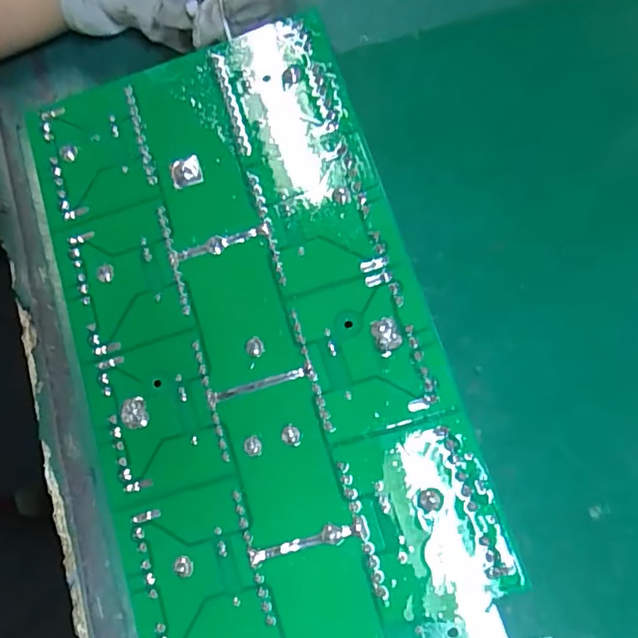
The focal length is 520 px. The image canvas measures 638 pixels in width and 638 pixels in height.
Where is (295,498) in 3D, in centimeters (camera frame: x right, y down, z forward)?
(-0.9, 6.7, 18.5)

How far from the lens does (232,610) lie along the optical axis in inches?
6.90

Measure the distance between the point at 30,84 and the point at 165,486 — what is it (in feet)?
0.808

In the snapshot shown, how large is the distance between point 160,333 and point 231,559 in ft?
0.300

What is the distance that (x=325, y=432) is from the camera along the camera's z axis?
0.192 metres

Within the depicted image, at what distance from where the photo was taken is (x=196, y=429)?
19.2 centimetres

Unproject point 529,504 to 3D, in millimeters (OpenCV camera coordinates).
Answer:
(97, 88, 250)

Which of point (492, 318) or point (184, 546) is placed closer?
point (184, 546)

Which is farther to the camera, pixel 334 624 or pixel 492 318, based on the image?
pixel 492 318

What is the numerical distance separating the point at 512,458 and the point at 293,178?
6.52 inches

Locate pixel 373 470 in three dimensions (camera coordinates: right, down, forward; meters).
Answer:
(0.019, 0.056, 0.188)

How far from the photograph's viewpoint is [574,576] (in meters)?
0.241

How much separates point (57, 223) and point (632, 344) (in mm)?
283

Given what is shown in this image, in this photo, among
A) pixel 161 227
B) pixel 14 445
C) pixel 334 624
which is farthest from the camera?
pixel 14 445

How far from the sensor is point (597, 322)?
0.286 metres

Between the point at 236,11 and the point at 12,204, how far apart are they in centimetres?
14.7

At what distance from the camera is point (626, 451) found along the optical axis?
262mm

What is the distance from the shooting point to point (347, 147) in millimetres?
220

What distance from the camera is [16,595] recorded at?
31.1 cm

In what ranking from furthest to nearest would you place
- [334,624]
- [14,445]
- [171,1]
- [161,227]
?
[14,445], [171,1], [161,227], [334,624]

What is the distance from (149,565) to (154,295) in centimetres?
10.6

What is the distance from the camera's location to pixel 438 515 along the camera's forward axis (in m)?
0.185

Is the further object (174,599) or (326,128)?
(326,128)
